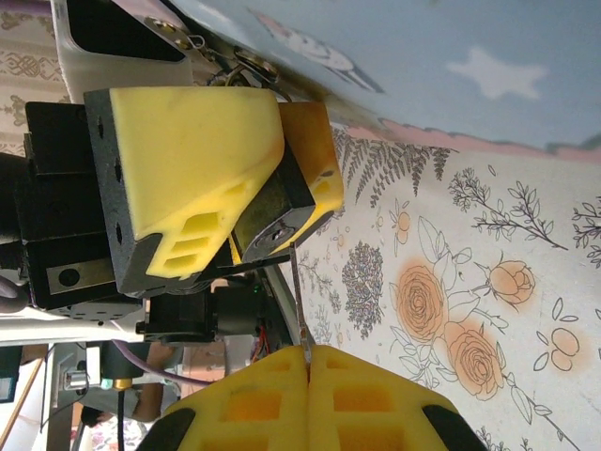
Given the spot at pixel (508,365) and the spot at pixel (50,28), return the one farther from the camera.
spot at pixel (50,28)
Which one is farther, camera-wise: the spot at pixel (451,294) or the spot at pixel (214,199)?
spot at pixel (451,294)
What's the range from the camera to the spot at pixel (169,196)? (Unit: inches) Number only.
3.0
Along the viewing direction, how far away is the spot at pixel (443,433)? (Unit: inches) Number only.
2.2
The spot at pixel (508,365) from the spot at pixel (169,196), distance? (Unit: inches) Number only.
5.2
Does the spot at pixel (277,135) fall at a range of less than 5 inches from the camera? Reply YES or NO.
YES
